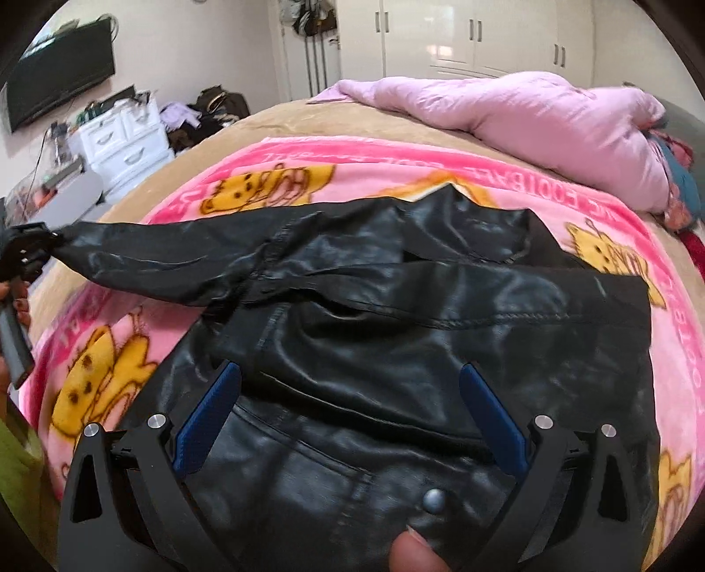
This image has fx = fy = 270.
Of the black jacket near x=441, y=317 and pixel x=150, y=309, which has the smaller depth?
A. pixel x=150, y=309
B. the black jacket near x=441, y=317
B.
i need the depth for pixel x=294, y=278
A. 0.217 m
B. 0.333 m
A.
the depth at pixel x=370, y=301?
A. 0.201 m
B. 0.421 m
A.
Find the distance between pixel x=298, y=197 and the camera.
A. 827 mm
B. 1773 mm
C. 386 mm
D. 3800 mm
C.
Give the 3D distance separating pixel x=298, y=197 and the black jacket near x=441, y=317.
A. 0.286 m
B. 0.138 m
A.
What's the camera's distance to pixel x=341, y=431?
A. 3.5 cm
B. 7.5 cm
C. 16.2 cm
C.
